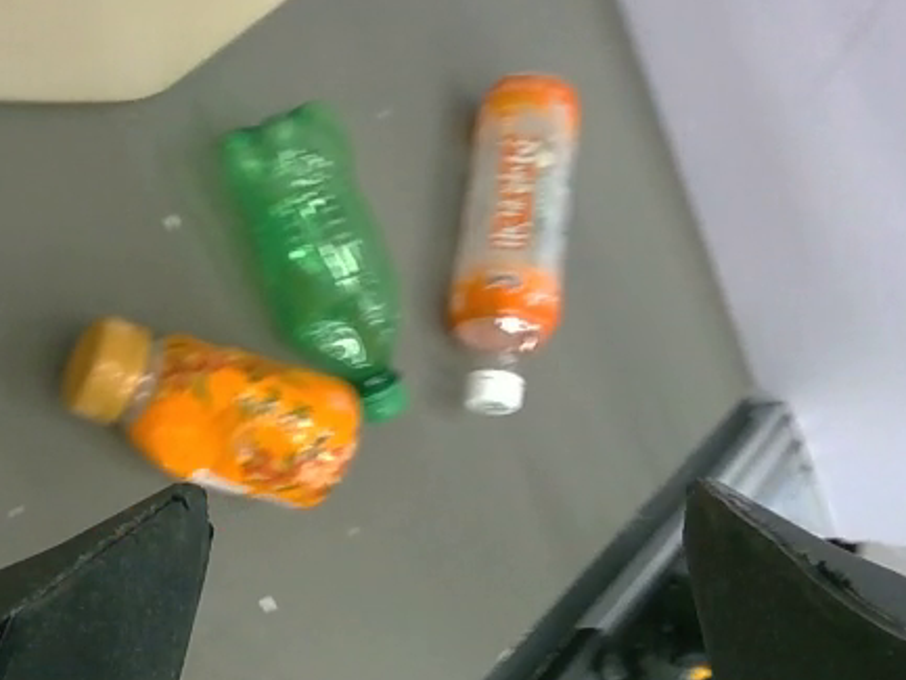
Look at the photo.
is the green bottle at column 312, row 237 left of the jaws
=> Yes.
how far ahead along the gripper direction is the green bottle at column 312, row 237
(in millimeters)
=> 220
